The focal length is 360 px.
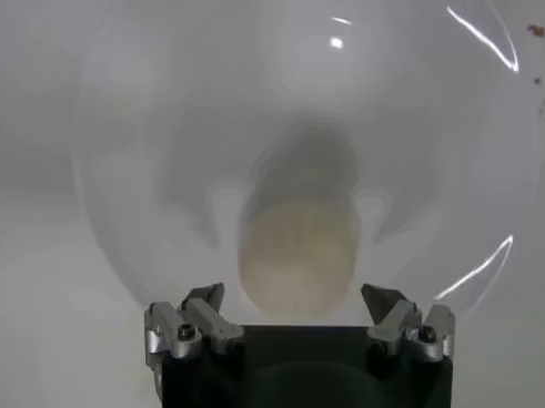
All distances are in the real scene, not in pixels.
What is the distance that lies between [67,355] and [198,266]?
113 mm

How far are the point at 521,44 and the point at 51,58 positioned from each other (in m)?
0.355

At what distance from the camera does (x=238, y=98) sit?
26.4 centimetres

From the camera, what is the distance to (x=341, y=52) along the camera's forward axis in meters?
0.268

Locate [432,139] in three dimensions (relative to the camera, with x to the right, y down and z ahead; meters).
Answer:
(0.121, -0.049, 0.274)

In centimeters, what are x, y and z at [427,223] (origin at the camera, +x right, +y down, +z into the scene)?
(11.9, 1.5, 27.6)

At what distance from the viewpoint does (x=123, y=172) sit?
0.835ft

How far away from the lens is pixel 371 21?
0.267 metres

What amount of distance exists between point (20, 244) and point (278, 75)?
0.220 m

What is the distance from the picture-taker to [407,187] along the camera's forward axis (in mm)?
274

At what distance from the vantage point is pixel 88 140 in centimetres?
24.6

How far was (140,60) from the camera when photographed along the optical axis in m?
0.250

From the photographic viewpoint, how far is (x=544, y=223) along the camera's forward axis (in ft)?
0.946

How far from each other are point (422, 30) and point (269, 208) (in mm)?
176

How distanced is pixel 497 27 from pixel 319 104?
0.156 m

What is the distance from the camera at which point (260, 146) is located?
0.266 meters

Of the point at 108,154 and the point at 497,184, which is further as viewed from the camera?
the point at 497,184

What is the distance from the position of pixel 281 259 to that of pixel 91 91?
17.4 cm

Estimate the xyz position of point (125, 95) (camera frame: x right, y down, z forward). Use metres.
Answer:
(-0.101, -0.074, 0.251)
